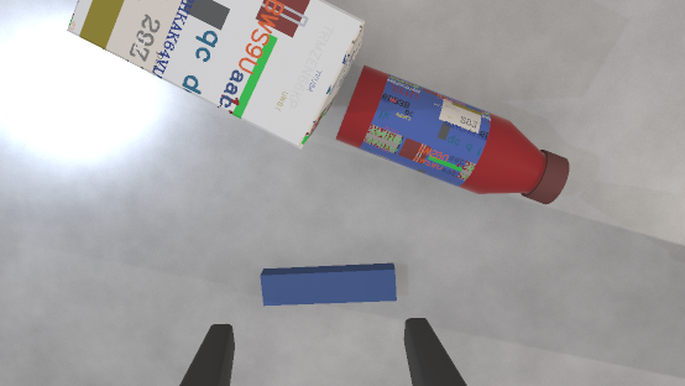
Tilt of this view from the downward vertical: 14°
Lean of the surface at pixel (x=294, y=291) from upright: 90°
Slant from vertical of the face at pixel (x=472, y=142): 77°
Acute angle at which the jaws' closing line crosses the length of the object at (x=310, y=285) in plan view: 3°
